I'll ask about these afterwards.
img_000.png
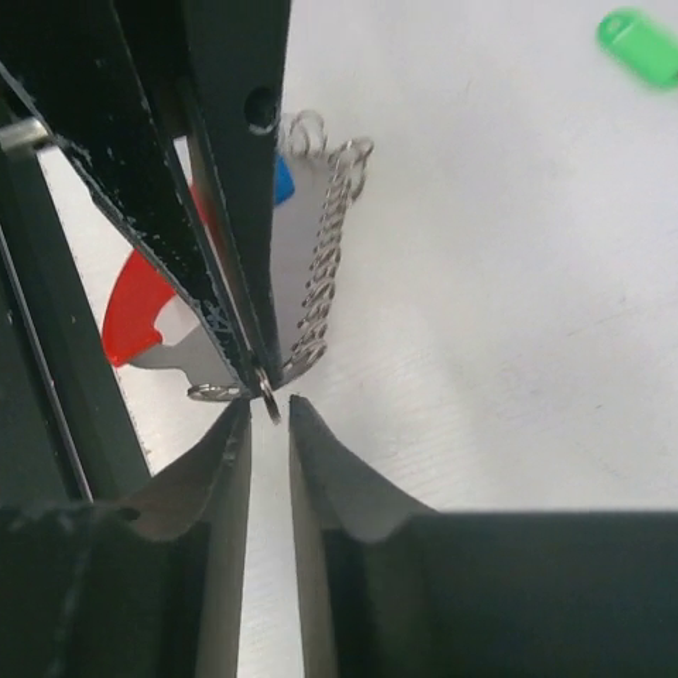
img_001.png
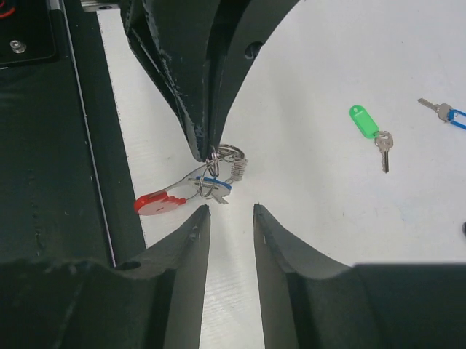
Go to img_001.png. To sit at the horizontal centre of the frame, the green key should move left.
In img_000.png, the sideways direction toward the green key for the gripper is right.
